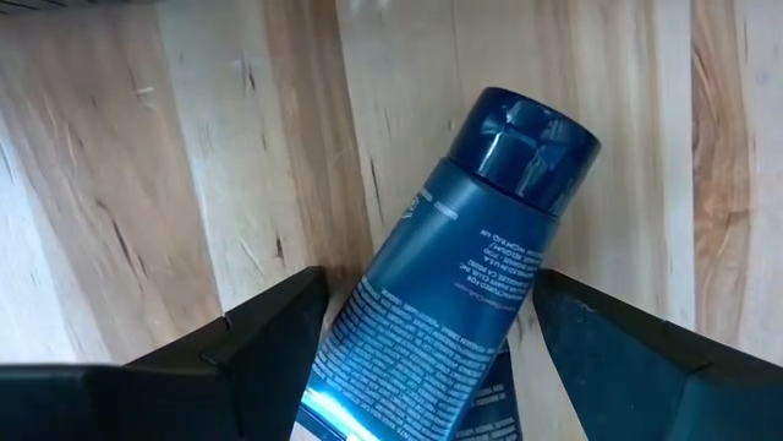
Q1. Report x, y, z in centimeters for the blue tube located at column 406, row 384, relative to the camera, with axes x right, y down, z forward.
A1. (0.3, 3.5, 8.8)

